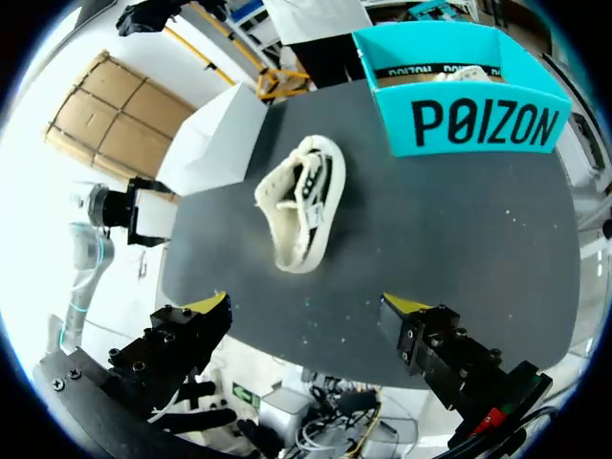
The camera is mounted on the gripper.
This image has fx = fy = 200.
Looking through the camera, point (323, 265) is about 337 mm away.
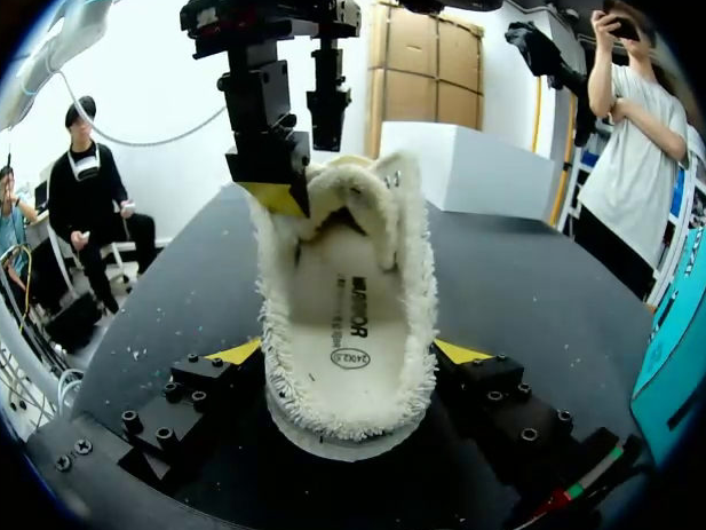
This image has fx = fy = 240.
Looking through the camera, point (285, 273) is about 103 mm away.
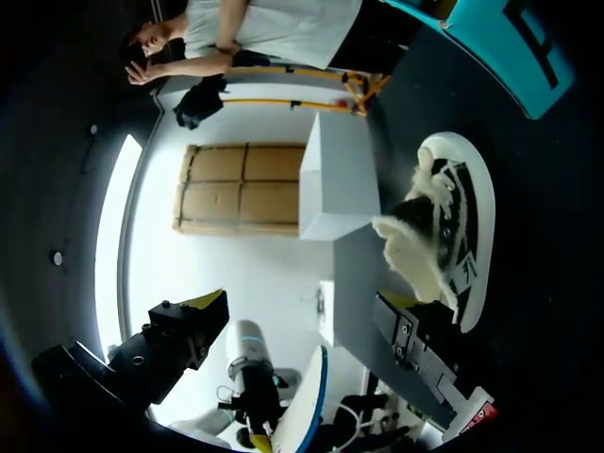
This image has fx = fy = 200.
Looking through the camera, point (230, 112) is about 1832 mm away.
